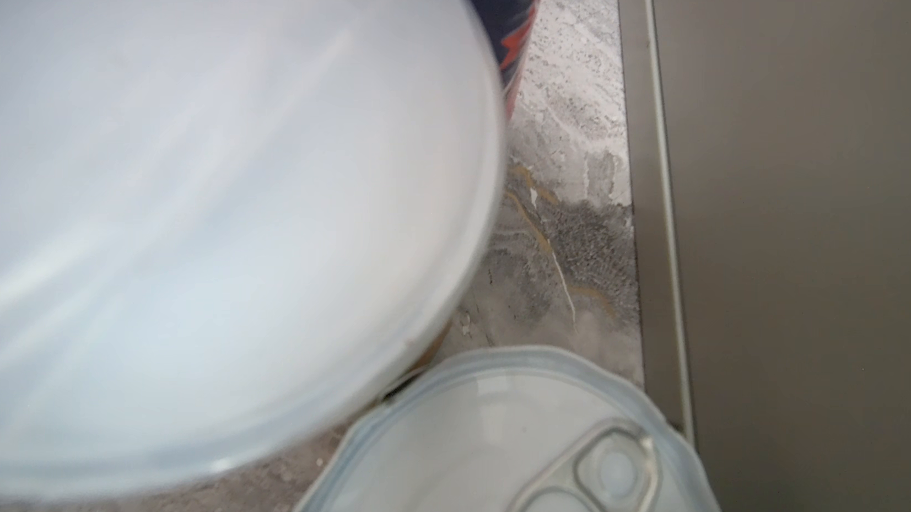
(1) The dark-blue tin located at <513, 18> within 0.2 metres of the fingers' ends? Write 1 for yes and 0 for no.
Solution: 1
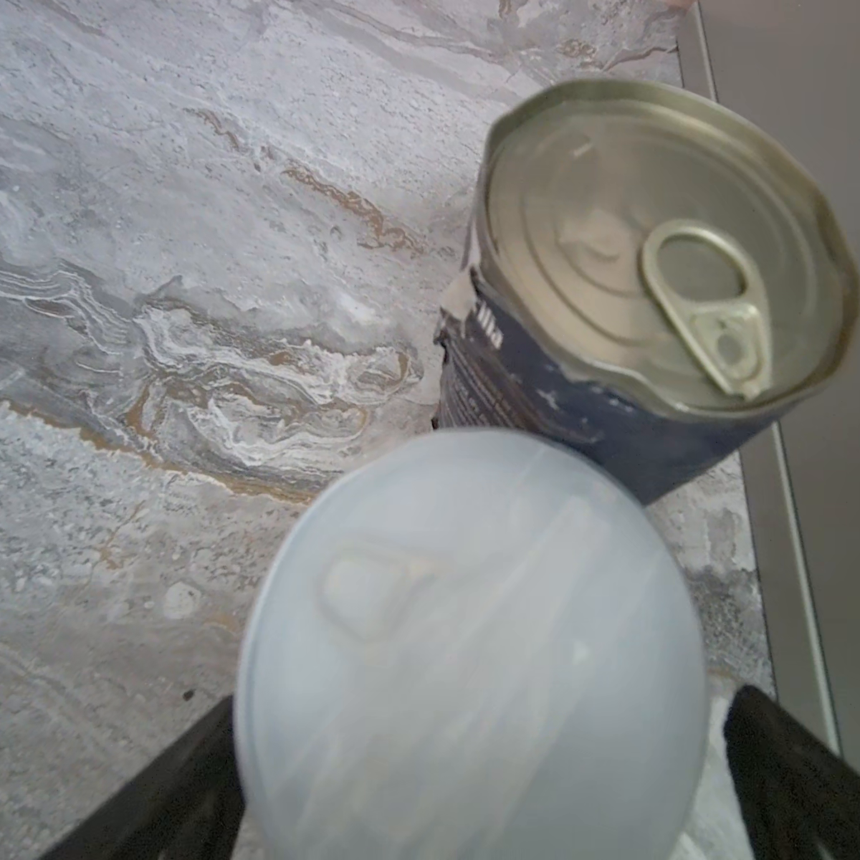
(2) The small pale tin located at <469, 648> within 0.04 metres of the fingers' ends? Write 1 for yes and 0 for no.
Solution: 1
